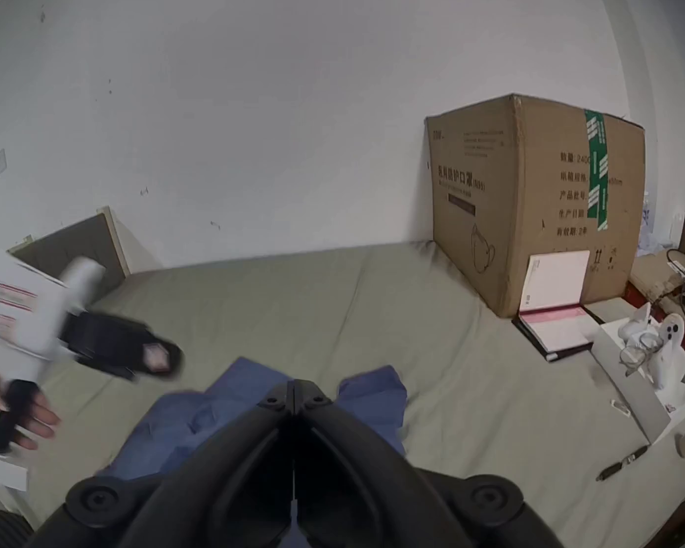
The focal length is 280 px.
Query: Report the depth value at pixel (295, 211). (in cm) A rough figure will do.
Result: 112
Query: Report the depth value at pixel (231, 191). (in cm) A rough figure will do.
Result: 107
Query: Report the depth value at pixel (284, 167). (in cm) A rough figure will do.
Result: 104
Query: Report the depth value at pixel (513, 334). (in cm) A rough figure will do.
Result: 56
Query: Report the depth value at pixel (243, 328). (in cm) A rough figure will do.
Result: 67
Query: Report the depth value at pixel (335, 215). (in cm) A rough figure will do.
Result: 113
